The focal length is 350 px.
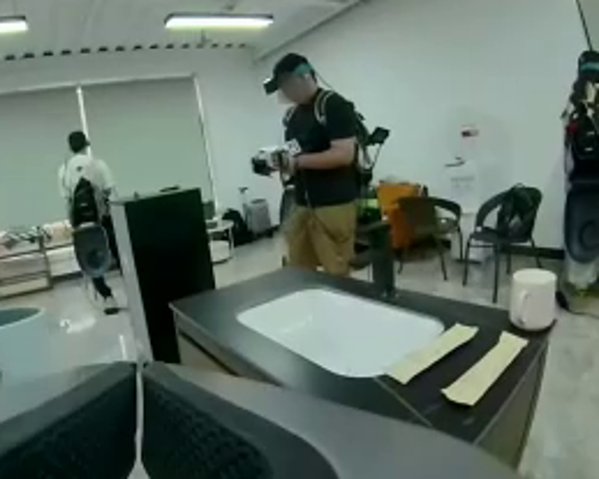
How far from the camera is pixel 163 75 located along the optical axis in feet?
13.26

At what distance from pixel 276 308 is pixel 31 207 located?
3.83m

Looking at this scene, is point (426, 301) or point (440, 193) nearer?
point (426, 301)

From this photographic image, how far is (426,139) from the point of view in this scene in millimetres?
3586

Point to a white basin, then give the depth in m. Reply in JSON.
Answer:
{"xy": [341, 327], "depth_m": 0.855}

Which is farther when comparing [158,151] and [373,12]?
[158,151]

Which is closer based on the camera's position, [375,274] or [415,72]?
[375,274]

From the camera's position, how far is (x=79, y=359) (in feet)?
6.79

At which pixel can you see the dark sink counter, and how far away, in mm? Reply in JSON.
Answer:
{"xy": [225, 313], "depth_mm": 933}

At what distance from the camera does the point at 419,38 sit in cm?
329.3

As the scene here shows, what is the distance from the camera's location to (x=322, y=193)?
181.5 cm

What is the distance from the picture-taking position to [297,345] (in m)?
0.79

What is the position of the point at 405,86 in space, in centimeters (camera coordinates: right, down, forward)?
(115.8, -149.1, 355.9)

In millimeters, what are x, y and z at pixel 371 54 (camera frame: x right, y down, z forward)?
(889, -1948, 3693)

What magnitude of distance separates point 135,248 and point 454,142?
2.89 meters

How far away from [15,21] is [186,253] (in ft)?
7.54

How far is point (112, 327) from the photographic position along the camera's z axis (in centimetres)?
254.0

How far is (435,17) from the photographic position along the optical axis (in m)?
3.11

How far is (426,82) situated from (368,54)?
740mm
